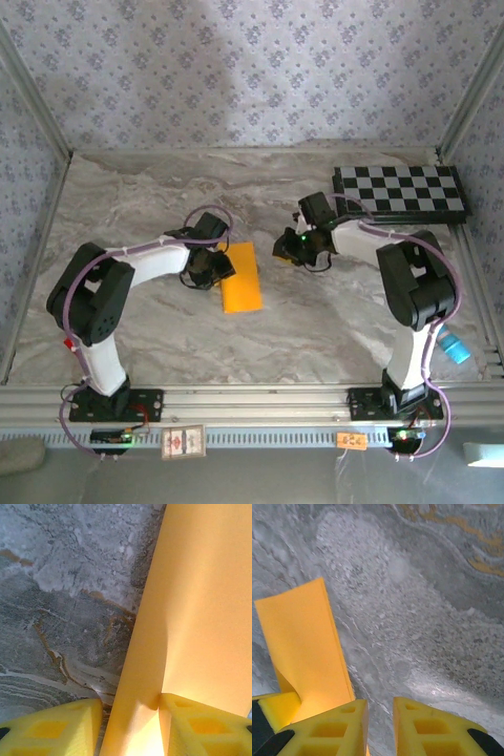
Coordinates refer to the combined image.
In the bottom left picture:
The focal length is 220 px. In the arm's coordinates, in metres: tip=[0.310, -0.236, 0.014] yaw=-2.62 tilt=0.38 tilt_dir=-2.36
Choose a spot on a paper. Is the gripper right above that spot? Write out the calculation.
Paper: at (219, 591)
Going straight down, the gripper lands at: (126, 705)
Offset right in the image ≈ 0.041 m
Offset up in the image ≈ 0.047 m
Image right, in the arm's axes = (cos(yaw), sin(yaw)) = (cos(-2.62), sin(-2.62)) = (-0.867, -0.498)
Image up, in the arm's axes = (-sin(yaw), cos(yaw)) = (0.498, -0.867)
Move = offset right · image right + offset up · image up = 0.041 · (-0.867, -0.498) + 0.047 · (0.498, -0.867) = (-0.012, -0.061) m
Target = tip + move = (0.310, -0.236) + (-0.012, -0.061) = (0.298, -0.297) m
Length of the move = √((-0.012)² + (-0.061)²) = 0.062 m
Lined up (within 0.02 m)? 0.062 ≥ 0.02, so no
